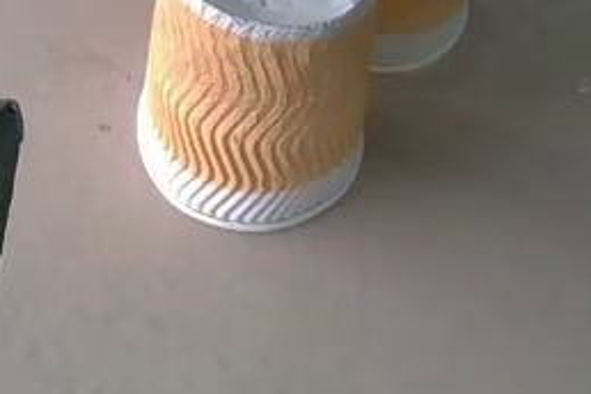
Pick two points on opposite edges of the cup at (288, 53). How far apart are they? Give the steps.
Physical size ≈ 5.4 cm
Endpoints: (152, 40), (367, 61)
Size in pixels = √((367 − 152)² + (61 − 40)²) = 216 px
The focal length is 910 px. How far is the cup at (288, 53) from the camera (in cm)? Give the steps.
Distance from the camera = focal length × physical size ÷ size in pixels = 910 × 5.4 ÷ 216 = 22.8 cm
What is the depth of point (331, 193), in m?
0.263
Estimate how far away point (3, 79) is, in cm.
28.6
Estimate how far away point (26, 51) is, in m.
0.293
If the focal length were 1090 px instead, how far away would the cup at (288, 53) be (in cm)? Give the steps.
Distance from the camera = focal length × physical size ÷ size in pixels = 1090 × 5.4 ÷ 216 = 27.2 cm
